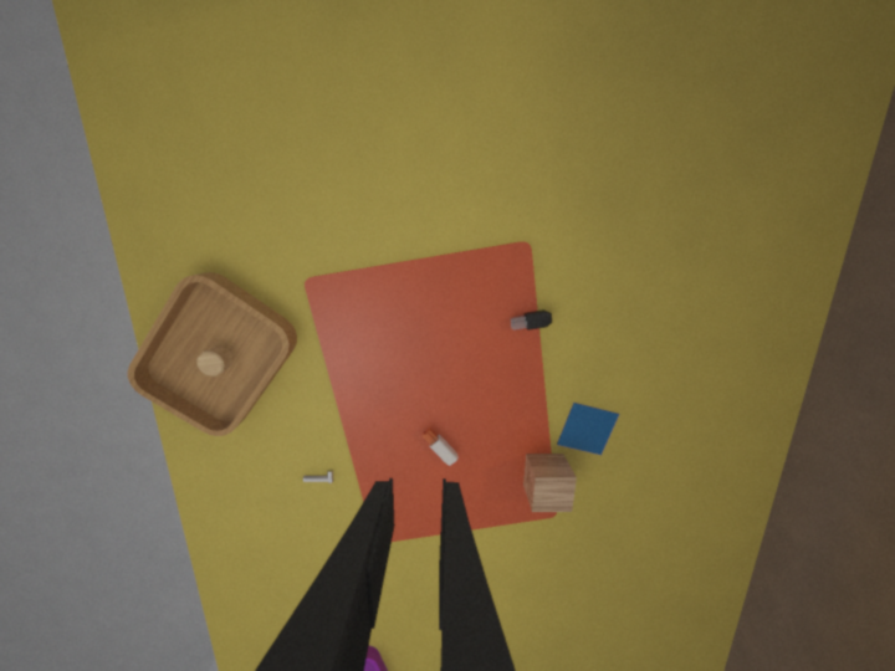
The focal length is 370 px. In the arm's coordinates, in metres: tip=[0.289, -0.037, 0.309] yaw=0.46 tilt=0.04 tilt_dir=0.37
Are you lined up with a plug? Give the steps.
Plug: pixel (532, 319)
Spot straight below the gripper: (432, 305)
Error right in the picture ~ 0.101 m
Error up in the picture ~ -0.012 m
Picture right, in the arm's axes = (cos(yaw), sin(yaw)) = (cos(0.46), sin(0.46)) = (0.896, 0.444)
Picture up, in the arm's axes = (-sin(yaw), cos(yaw)) = (-0.444, 0.896)
Move = error right * picture right + error up * picture up = 0.101 * (0.896, 0.444) + (-0.012) * (-0.444, 0.896) = (0.096, 0.034) m
Goal = tip + move = (0.289, -0.037) + (0.096, 0.034) = (0.385, -0.003) m
Length of the move = sqrt(0.096**2 + 0.034**2) = 0.102 m
Lined up (within 0.02 m)? 0.102 >= 0.02, so no
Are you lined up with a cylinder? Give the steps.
Cylinder: pixel (215, 360)
Spot straight below the gripper: (432, 305)
Error right in the picture ~ -0.216 m
Error up in the picture ~ -0.054 m
Picture right, in the arm's axes = (cos(yaw), sin(yaw)) = (cos(0.46), sin(0.46)) = (0.896, 0.444)
Picture up, in the arm's axes = (-sin(yaw), cos(yaw)) = (-0.444, 0.896)
Move = error right * picture right + error up * picture up = -0.216 * (0.896, 0.444) + (-0.054) * (-0.444, 0.896) = (-0.170, -0.144) m
Goal = tip + move = (0.289, -0.037) + (-0.170, -0.144) = (0.119, -0.181) m
Length of the move = sqrt((-0.170)**2 + (-0.144)**2) = 0.223 m
Lined up (within 0.02 m)? 0.223 >= 0.02, so no
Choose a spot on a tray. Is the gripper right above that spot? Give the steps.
Tray: pixel (205, 329)
Spot straight below the gripper: (432, 305)
Error right in the picture ~ -0.233 m
Error up in the picture ~ -0.027 m
Picture right, in the arm's axes = (cos(yaw), sin(yaw)) = (cos(0.46), sin(0.46)) = (0.896, 0.444)
Picture up, in the arm's axes = (-sin(yaw), cos(yaw)) = (-0.444, 0.896)
Move = error right * picture right + error up * picture up = -0.233 * (0.896, 0.444) + (-0.027) * (-0.444, 0.896) = (-0.197, -0.128) m
Goal = tip + move = (0.289, -0.037) + (-0.197, -0.128) = (0.092, -0.165) m
Length of the move = sqrt((-0.197)**2 + (-0.128)**2) = 0.235 m
Lined up (within 0.02 m)? 0.235 >= 0.02, so no
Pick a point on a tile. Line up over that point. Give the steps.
Tile: pixel (587, 429)
Spot straight below the gripper: (432, 305)
Error right in the picture ~ 0.176 m
Error up in the picture ~ -0.144 m
Picture right, in the arm's axes = (cos(yaw), sin(yaw)) = (cos(0.46), sin(0.46)) = (0.896, 0.444)
Picture up, in the arm's axes = (-sin(yaw), cos(yaw)) = (-0.444, 0.896)
Move = error right * picture right + error up * picture up = 0.176 * (0.896, 0.444) + (-0.144) * (-0.444, 0.896) = (0.222, -0.051) m
Goal = tip + move = (0.289, -0.037) + (0.222, -0.051) = (0.511, -0.088) m
Length of the move = sqrt(0.222**2 + (-0.051)**2) = 0.228 m
Lined up already (within 0.02 m)? 0.228 >= 0.02, so no
